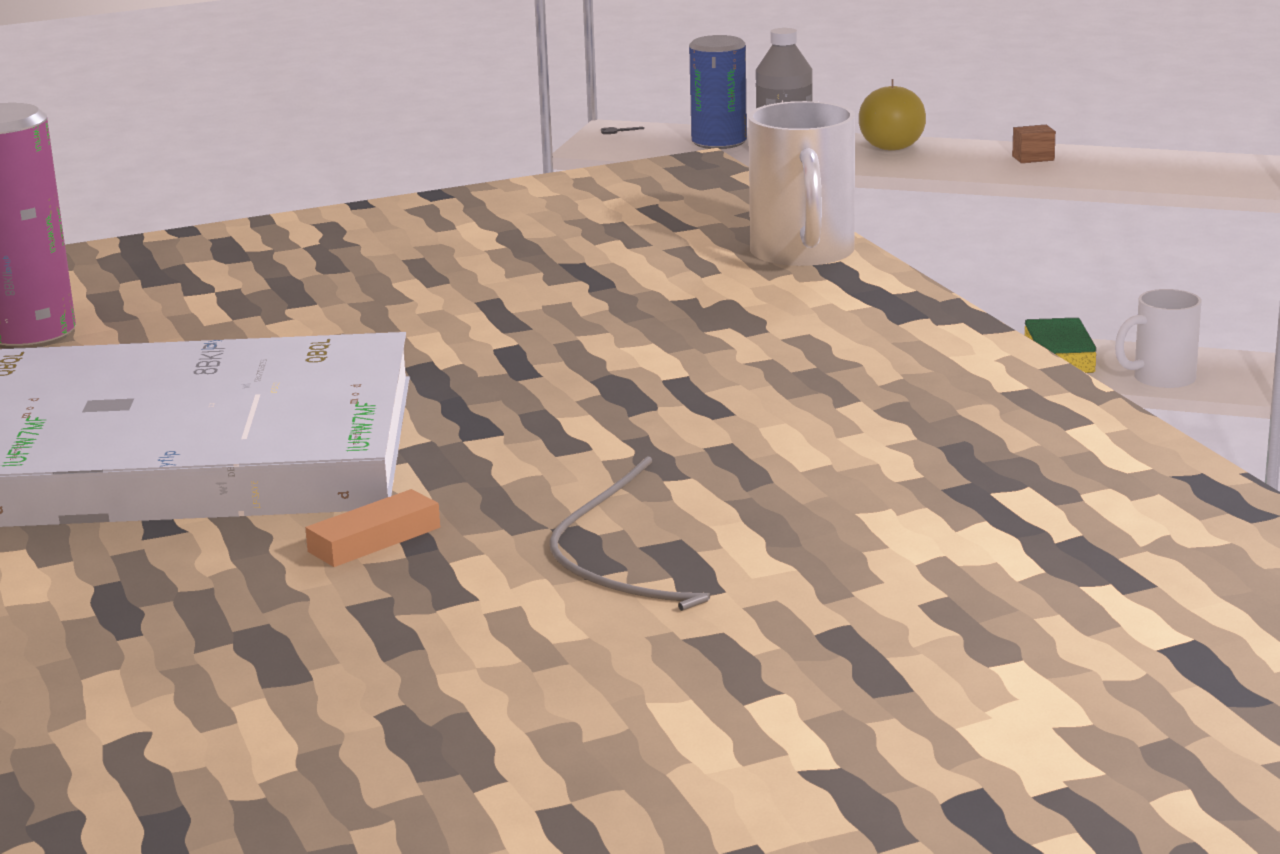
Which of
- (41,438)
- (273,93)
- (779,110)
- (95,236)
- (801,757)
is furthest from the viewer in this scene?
(273,93)

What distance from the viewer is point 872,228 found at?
392.9 centimetres

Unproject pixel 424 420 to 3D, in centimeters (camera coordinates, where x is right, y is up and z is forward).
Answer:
(-11.3, 0.3, 119.6)

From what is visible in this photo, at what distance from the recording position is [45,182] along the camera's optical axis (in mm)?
1286

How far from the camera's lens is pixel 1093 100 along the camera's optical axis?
4.639m

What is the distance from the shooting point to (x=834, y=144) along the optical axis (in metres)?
1.378

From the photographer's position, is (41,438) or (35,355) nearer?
(41,438)

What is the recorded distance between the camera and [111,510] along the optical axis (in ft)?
3.580

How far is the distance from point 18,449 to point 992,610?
47.8cm

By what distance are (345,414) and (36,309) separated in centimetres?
26.5

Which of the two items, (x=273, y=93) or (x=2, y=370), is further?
(x=273, y=93)

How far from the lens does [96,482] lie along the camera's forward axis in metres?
1.085

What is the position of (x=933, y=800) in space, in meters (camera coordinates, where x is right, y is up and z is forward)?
(0.109, -0.139, 0.846)

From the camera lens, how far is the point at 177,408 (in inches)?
45.32

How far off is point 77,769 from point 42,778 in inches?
0.54

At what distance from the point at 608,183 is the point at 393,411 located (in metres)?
0.450

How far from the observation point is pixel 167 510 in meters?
1.092
